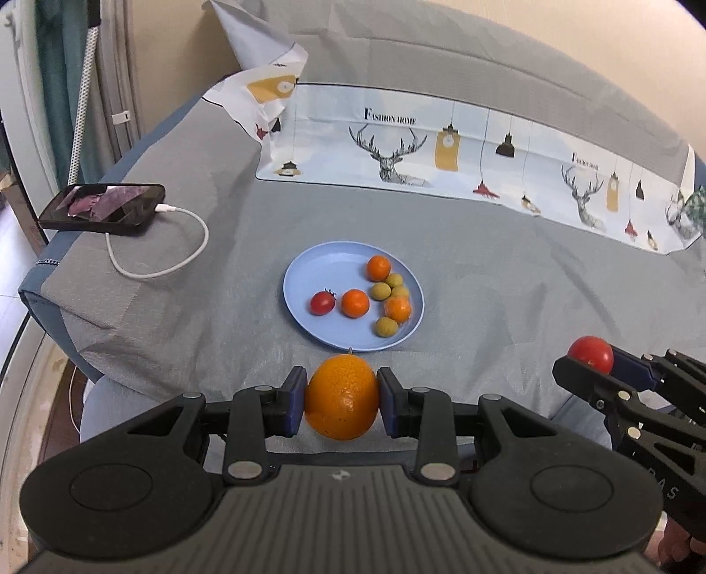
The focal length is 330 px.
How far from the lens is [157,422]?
0.250 feet

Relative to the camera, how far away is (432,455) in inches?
2.59

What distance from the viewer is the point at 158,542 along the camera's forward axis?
0.035 m

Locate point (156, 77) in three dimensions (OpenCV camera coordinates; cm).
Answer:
(-58.0, -67.1, 72.5)

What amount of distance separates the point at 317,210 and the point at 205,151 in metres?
0.238

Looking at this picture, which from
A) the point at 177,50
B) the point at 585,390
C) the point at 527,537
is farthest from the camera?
the point at 177,50

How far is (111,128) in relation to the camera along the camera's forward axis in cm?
64.6

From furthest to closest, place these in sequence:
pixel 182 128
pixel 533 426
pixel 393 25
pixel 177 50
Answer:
pixel 177 50, pixel 393 25, pixel 182 128, pixel 533 426

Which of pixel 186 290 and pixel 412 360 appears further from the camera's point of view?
pixel 412 360

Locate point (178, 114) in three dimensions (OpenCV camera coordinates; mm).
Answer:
(-294, -321, 466)

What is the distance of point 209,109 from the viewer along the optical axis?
1.559ft

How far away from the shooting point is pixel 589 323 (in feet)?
1.612

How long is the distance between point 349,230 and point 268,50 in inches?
17.74

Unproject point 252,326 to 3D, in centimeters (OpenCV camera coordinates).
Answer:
(-11.8, 4.1, 40.8)

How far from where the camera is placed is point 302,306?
0.436 m

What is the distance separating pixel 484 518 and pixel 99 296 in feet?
0.989

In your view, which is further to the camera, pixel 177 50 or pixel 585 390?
pixel 177 50

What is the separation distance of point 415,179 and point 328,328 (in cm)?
46.5

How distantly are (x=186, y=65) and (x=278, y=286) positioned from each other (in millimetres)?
802

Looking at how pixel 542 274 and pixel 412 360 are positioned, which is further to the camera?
pixel 542 274

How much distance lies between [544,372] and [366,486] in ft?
1.540

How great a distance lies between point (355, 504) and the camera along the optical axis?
51 millimetres

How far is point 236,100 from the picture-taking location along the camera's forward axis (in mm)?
533
